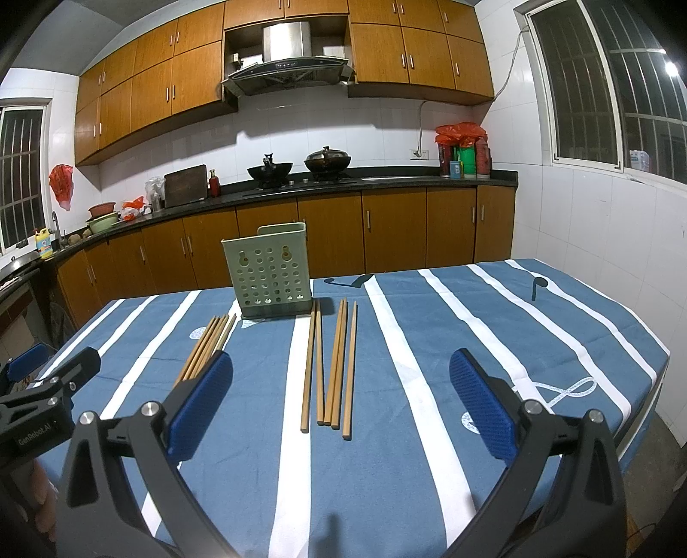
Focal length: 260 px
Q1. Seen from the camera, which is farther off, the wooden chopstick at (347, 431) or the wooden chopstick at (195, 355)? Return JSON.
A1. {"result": "wooden chopstick at (195, 355)"}

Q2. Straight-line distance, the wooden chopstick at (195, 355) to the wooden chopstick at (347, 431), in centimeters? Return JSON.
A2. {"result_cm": 25.2}

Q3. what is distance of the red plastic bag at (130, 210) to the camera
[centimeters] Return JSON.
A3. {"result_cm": 172.2}

